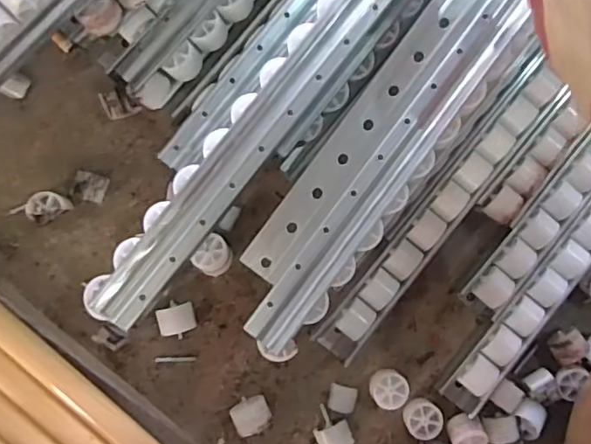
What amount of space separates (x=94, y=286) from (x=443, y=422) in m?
0.350

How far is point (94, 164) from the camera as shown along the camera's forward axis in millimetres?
578

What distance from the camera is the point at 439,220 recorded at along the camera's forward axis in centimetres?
55.5

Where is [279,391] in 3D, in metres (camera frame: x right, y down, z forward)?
(-0.014, 0.165, 0.582)

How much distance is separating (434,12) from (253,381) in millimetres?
379

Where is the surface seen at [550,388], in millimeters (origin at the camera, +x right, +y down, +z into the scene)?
(251, 164, 567)

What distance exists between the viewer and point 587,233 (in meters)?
0.556

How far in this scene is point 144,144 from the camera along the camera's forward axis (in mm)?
582

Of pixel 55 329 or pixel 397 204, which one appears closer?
pixel 397 204

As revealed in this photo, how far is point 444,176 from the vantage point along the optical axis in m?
0.559

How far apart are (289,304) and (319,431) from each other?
0.604 feet

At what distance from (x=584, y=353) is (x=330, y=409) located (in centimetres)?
25.5

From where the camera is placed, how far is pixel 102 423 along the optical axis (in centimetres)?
56.7

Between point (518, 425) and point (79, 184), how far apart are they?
48.2 cm

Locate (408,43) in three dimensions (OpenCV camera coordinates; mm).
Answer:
(97, -152, 501)

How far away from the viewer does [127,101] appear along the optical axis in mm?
563

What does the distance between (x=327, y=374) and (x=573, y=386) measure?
244mm

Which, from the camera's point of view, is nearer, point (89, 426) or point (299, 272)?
point (299, 272)

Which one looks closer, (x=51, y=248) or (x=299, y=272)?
(x=299, y=272)

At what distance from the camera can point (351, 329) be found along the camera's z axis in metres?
0.555

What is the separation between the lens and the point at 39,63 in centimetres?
58.2
